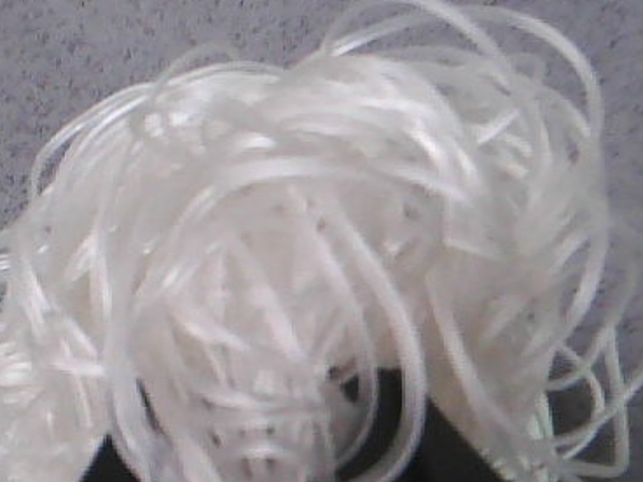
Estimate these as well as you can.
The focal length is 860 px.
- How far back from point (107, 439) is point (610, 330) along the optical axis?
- 9.9 inches
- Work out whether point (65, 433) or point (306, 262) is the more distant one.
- Point (65, 433)
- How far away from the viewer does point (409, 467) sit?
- 3.6 inches
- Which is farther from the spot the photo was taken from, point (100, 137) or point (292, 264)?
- Point (100, 137)
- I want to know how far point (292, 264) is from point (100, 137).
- 2.4 inches
